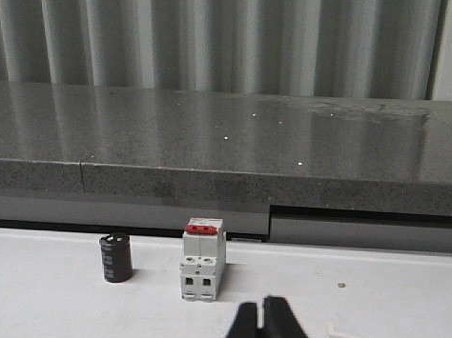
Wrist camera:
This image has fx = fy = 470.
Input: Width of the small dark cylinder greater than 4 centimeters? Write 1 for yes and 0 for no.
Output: 0
